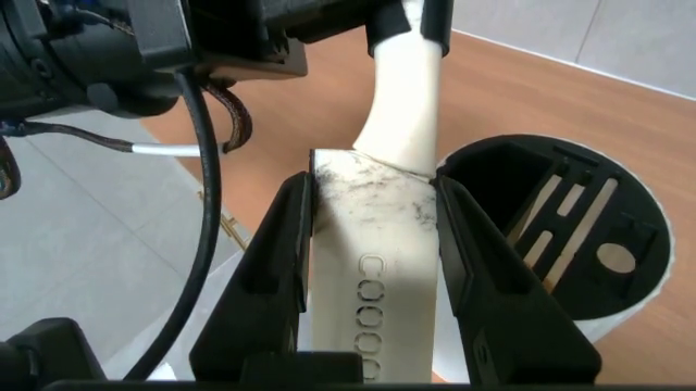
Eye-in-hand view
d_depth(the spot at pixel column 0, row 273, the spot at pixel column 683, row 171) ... 39 cm
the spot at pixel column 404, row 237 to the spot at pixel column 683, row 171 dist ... 54 cm
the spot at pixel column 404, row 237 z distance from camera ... 13 cm
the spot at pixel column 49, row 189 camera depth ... 86 cm
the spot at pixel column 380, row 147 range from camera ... 14 cm
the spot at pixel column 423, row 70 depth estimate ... 14 cm
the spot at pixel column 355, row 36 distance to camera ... 85 cm
